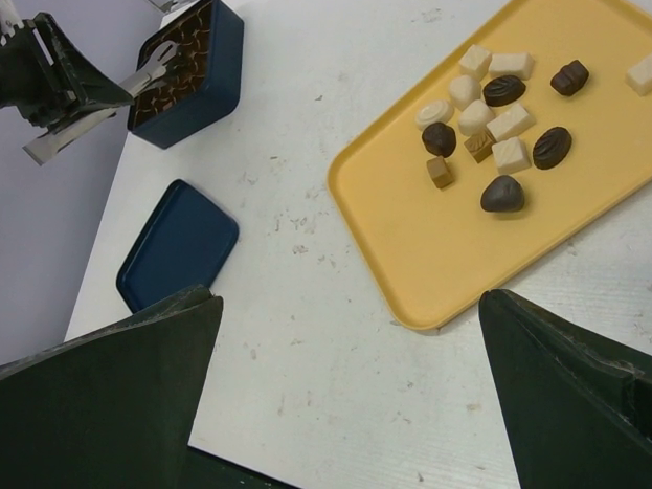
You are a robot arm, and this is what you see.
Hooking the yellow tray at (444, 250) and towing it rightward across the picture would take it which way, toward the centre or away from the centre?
away from the centre
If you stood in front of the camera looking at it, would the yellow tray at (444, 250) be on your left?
yes
